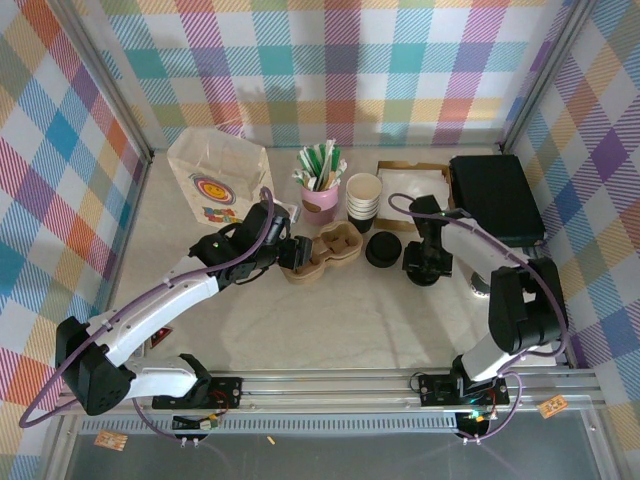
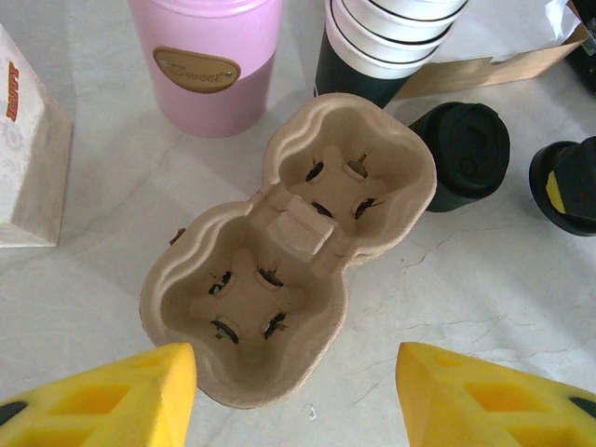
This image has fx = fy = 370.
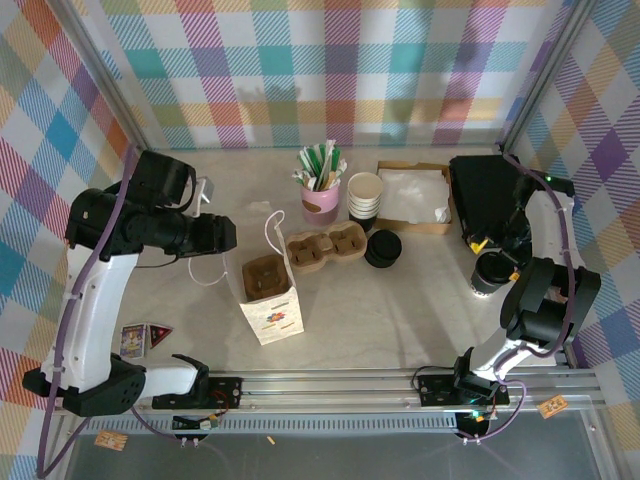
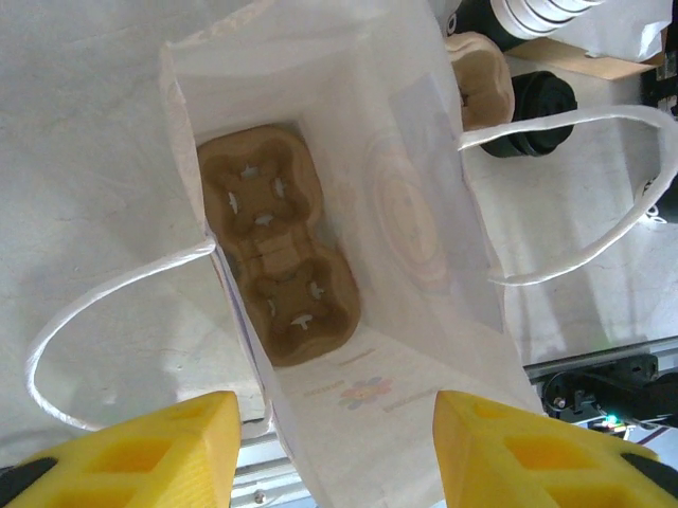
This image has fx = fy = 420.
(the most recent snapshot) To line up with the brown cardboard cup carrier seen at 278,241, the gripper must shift left.
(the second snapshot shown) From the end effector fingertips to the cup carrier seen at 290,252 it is 0.133 m.
